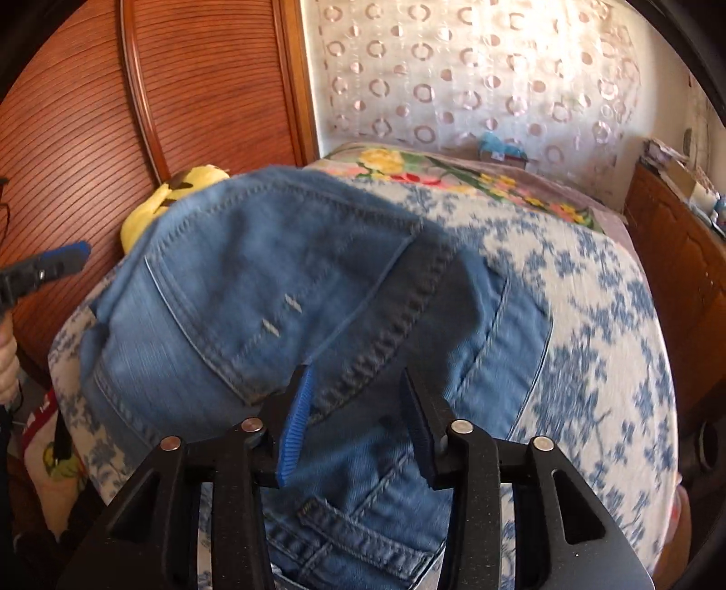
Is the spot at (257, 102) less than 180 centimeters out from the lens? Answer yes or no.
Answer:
yes
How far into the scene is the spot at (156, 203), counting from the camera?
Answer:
58.0 centimeters
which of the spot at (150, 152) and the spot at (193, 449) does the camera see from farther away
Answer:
the spot at (150, 152)
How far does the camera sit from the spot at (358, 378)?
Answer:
13.4 centimeters
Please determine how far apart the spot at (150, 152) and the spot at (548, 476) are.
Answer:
98.0 centimeters
